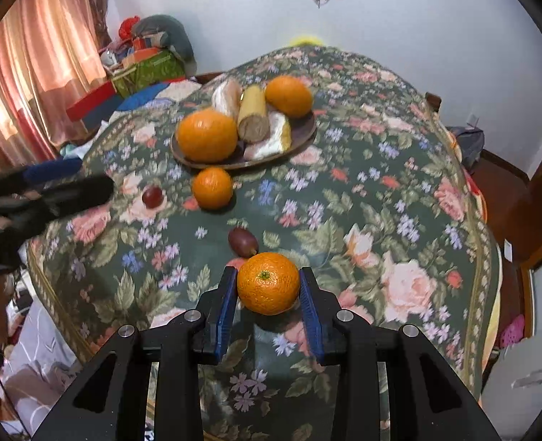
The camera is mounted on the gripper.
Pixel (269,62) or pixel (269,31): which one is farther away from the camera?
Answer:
Pixel (269,31)
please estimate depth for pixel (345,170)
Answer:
22.4 cm
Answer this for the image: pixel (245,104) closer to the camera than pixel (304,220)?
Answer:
Nope
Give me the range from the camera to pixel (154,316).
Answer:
13.2 cm
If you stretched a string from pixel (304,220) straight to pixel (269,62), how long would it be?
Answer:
55.7 cm
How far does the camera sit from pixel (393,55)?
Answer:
92.6 cm
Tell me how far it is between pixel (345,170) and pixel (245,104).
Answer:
13.9 cm
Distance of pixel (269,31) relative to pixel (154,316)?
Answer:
161.4 cm
